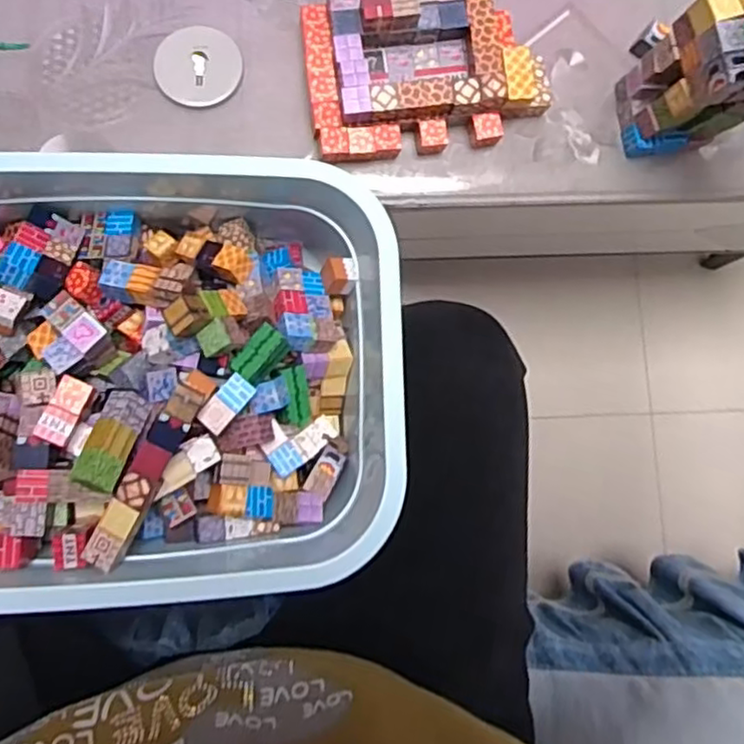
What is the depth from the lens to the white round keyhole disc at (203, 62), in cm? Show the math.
Edges: (152, 67), (244, 67)
Real span parallel to the image plane: about 7.2 cm
Span in pixels = 244 - 152 = 92 px
Focal length: about 660 px
Distance from the camera = focal length * real span / span in pixels = 660 * 7.2 / 92 = 51.7 cm
